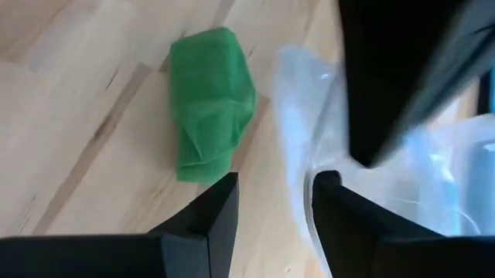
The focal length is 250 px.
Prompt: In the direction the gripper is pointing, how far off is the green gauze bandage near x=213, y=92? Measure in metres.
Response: Around 0.086 meters.

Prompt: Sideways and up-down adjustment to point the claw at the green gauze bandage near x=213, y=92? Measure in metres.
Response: Left by 0.038 meters, up by 0.024 meters.

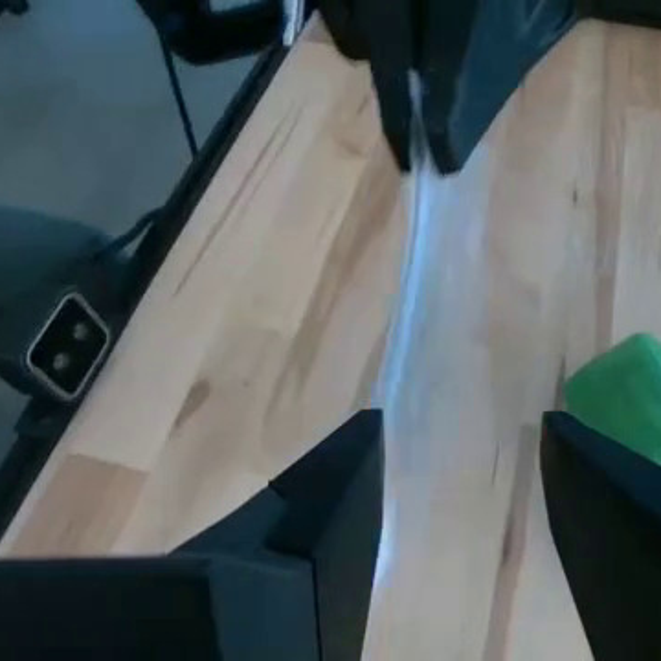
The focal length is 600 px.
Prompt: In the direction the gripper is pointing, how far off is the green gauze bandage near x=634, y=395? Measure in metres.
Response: Around 0.157 meters.

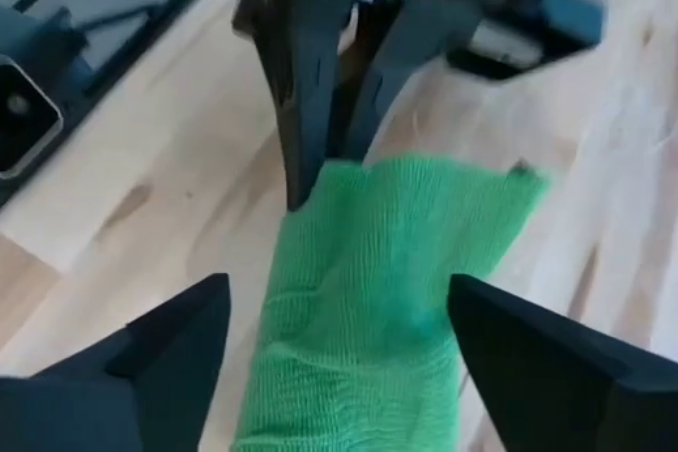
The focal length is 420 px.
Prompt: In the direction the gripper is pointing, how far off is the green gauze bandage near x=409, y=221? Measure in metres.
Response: Around 0.013 meters.

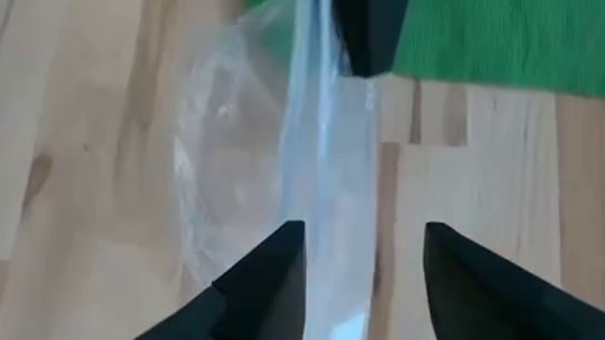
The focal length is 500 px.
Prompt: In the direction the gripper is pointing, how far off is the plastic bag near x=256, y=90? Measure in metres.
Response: Around 0.159 meters.

